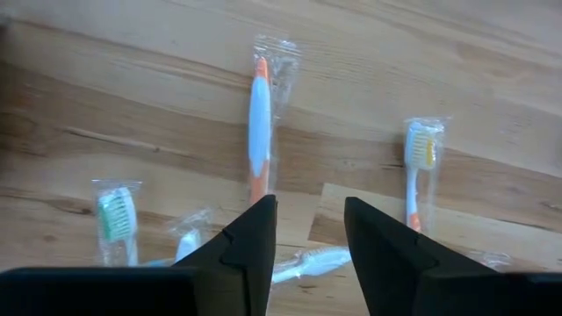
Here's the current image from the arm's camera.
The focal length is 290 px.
the orange-tipped toothbrush @ x=260, y=101 lateral side vs the fingertips: Left
vertical error from the tool axis to the orange-tipped toothbrush @ x=260, y=101, wrist view: 2.9 cm up
